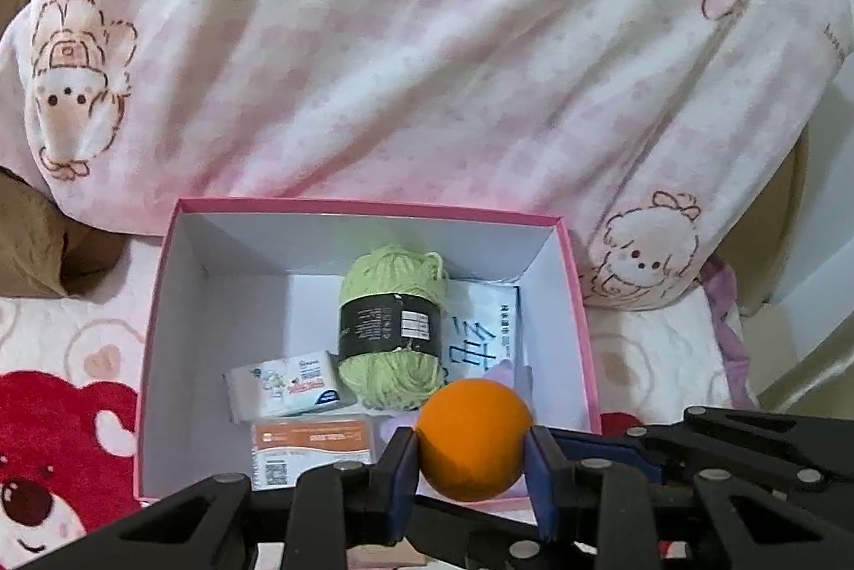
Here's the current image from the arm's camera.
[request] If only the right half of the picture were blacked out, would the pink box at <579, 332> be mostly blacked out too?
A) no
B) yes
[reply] B
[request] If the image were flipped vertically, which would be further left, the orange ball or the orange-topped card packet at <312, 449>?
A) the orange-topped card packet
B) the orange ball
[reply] A
